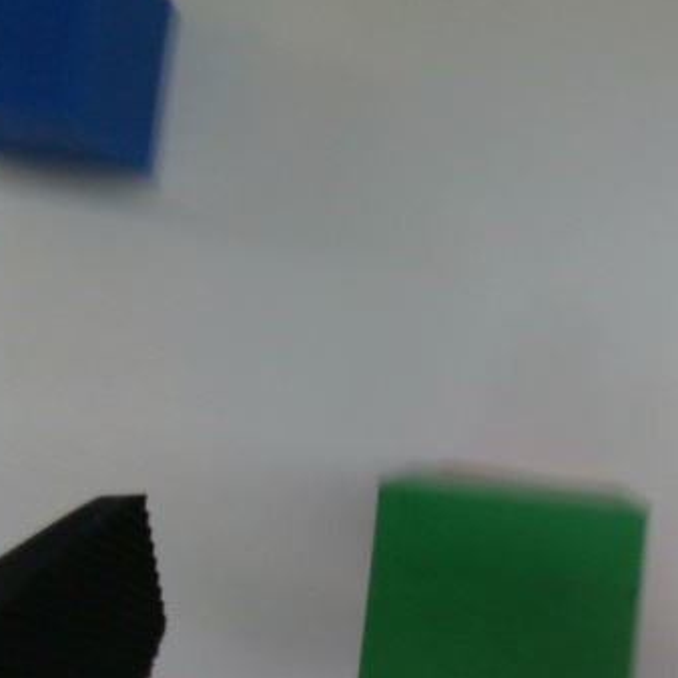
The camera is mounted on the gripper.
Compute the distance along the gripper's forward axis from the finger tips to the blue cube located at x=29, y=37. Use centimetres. 11.1
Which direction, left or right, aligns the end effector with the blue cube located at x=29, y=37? left
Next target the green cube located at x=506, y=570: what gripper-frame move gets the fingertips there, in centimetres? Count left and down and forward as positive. [0.2, 2.7, 3.7]
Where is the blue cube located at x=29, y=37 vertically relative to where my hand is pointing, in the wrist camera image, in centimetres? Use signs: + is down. -6.1
